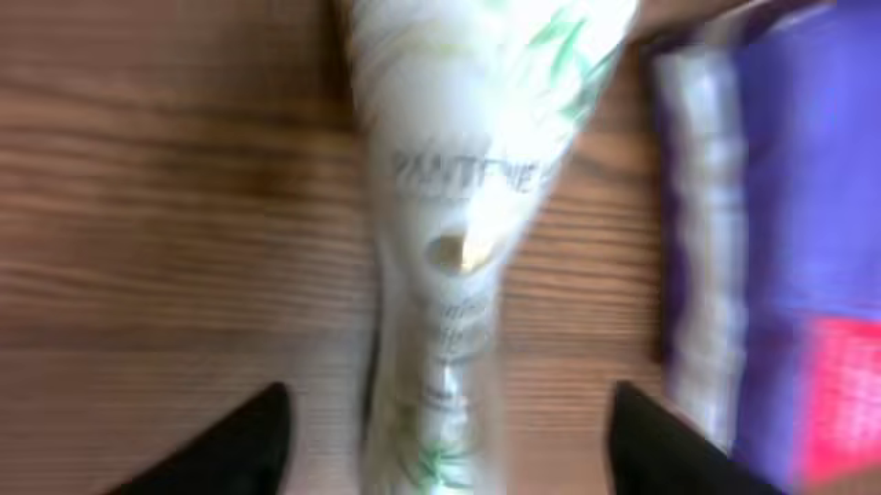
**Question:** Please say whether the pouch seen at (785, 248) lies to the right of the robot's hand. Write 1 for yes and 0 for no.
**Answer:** 1

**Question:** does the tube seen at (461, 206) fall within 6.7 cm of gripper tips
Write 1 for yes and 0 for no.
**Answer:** 1

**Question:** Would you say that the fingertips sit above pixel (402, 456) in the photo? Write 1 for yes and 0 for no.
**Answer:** 1.

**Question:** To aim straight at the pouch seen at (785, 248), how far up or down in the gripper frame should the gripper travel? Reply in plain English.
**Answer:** Looking through the wrist camera, the vertical separation between the gripper's forward line and the pouch seen at (785, 248) is 2.8 cm up.

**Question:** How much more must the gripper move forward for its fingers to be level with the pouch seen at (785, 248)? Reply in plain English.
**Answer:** The along-axis distance from the fingertips to the pouch seen at (785, 248) works out to 1.9 cm.

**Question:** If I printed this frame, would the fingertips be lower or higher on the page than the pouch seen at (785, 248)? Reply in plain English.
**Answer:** In the frame, the fingertips appear lower than the pouch seen at (785, 248).

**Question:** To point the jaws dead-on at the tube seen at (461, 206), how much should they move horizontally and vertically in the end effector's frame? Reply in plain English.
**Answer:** The sideways and vertical offset from the gripper's axis to the tube seen at (461, 206) is 0.5 cm right and 4.1 cm up.

